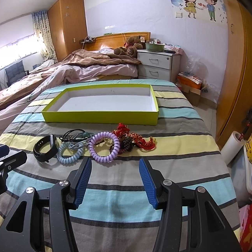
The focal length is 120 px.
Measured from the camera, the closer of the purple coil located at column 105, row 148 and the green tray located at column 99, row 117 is the purple coil.
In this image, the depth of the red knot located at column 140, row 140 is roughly 0.20m.
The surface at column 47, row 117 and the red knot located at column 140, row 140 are 0.23m apart.
